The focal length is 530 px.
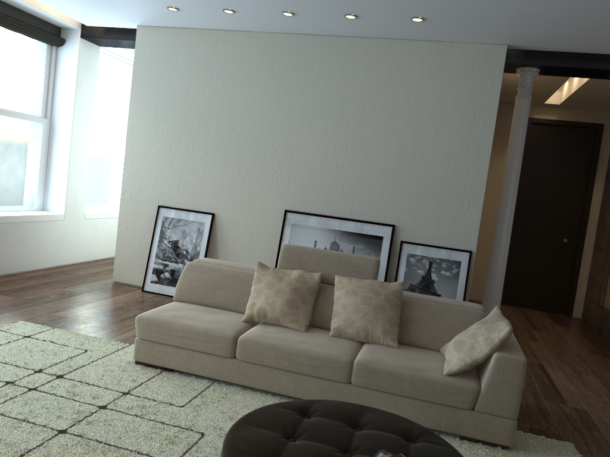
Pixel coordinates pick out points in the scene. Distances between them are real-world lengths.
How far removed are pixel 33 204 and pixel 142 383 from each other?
421 cm

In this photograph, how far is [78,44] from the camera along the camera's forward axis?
6.57m

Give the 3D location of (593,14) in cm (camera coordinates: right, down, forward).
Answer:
(221, -164, 405)

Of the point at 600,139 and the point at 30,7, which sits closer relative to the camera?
the point at 30,7

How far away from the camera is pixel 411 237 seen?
5.37 meters

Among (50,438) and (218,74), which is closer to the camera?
(50,438)

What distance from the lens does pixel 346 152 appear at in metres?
5.50

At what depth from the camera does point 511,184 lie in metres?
5.48

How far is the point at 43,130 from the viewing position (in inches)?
261

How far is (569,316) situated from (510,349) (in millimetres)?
5221

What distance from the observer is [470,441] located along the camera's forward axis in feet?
10.5

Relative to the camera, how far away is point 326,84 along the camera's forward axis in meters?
5.52

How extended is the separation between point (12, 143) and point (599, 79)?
6755 millimetres

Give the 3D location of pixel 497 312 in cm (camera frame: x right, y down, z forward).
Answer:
(128, 56, 353)

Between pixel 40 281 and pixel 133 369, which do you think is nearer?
pixel 133 369

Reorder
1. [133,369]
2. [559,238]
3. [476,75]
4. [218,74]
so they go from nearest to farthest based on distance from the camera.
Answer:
[133,369], [476,75], [218,74], [559,238]

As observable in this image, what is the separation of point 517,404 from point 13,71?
6224mm

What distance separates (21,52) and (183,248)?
303 cm

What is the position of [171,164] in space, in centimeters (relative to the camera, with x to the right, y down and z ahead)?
(-152, -73, 601)

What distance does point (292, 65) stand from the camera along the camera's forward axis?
5.60 meters

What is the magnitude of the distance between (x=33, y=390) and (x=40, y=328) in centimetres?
124

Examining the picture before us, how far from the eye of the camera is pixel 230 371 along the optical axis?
3.54m

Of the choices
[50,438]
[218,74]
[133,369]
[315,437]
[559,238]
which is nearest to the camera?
[315,437]
